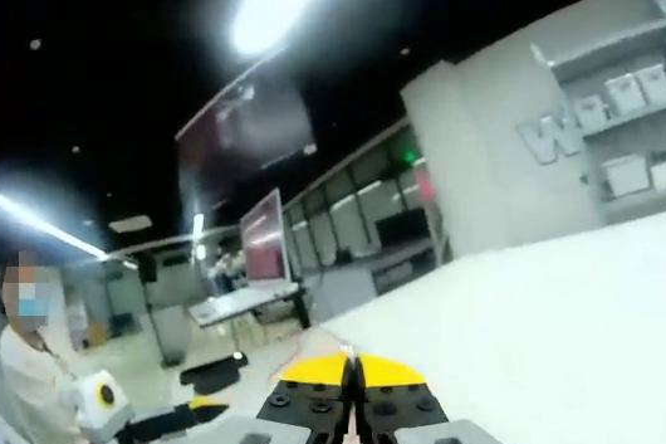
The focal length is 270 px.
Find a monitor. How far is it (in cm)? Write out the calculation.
Location: (262, 224)
Edge pixels: (258, 201), (268, 281)
Apparent size = √((268 - 258)² + (281 - 201)²) = 81 px
Actual size ≈ 23.6 cm
Distance = focal length × actual size / apparent size = 270 × 23.6 / 81 = 78.7 cm
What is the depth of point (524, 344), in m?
0.28
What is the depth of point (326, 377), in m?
0.08
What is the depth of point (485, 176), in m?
2.40
